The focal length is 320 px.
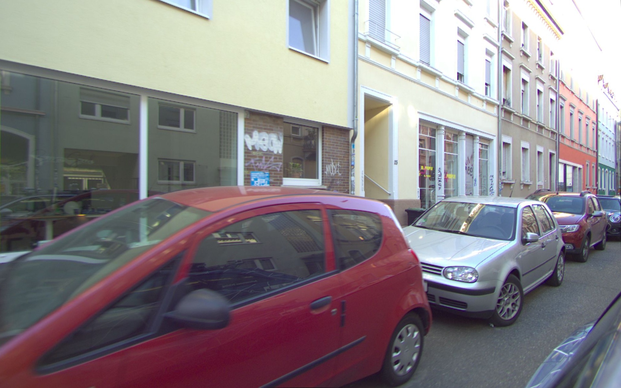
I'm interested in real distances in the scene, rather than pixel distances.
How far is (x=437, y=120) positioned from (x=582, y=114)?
72.2 ft

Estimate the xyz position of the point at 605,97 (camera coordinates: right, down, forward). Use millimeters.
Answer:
(29315, -8714, 31409)

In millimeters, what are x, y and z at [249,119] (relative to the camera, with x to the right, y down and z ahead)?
(-1064, -1275, 6027)

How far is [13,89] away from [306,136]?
6.24 m

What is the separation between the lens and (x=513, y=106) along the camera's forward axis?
1480 cm

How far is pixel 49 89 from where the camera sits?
19.1 ft

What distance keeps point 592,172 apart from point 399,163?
28064mm

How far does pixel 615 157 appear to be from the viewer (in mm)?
35018

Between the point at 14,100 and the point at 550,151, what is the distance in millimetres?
23964

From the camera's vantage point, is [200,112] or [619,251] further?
[619,251]

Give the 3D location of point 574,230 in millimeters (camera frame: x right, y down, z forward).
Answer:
(5930, 858, 7090)

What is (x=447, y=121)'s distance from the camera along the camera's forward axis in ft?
36.5

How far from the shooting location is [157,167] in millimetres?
10239

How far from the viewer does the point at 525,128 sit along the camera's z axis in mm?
16139

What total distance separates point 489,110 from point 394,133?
679 centimetres

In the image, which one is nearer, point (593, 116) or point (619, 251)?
point (619, 251)

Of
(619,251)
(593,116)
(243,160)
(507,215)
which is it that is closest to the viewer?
(507,215)

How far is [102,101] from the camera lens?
658cm

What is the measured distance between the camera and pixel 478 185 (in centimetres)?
1290

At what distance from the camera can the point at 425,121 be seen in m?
10.5

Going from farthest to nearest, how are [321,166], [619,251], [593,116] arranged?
1. [593,116]
2. [619,251]
3. [321,166]

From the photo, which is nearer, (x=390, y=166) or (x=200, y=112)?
(x=200, y=112)

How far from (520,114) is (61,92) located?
18.0m
